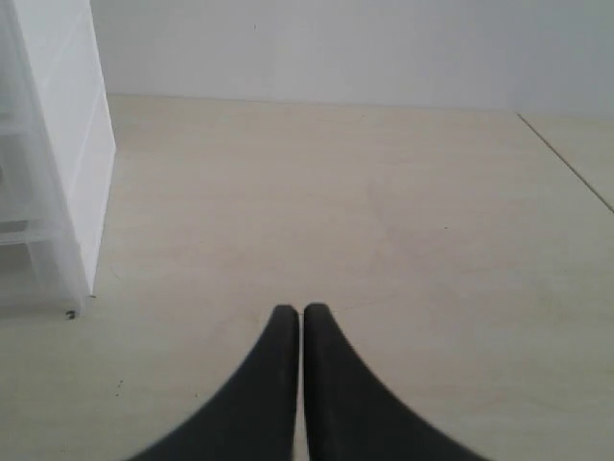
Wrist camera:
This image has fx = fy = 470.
The z-distance from the camera to point column 217, row 427 is 6.6 cm.
The camera sees point column 527, row 123 at a depth of 68.8 cm.
Measured from the camera, point column 606, row 291 is 39.9 cm away.
